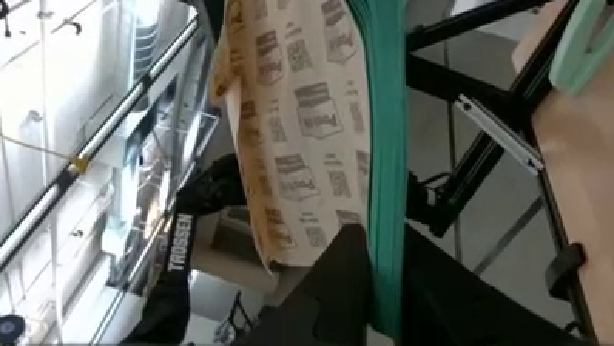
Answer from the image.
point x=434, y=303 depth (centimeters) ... 7.0
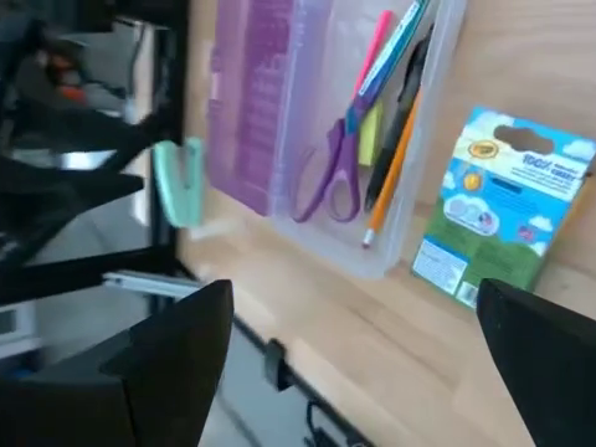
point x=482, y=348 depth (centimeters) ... 27.1
